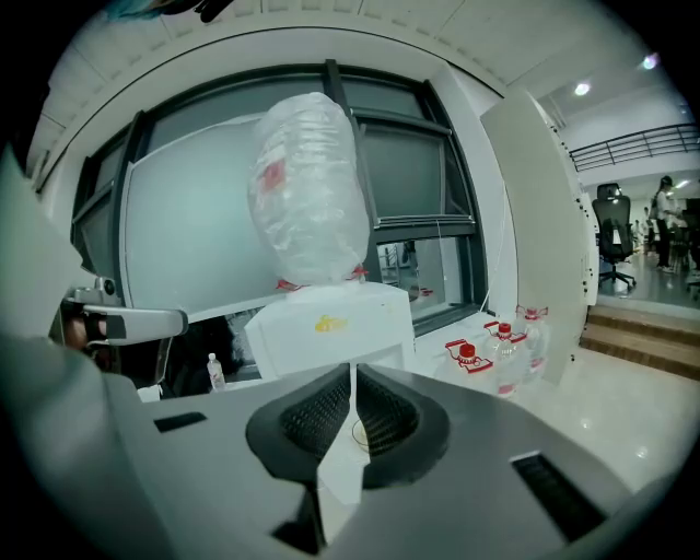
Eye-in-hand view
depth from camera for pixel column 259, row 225 0.295 m
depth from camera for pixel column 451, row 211 1.323 m
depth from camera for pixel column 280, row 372 0.275 m
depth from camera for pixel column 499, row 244 1.027 m
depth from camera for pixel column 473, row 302 1.371 m
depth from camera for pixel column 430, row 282 1.694 m
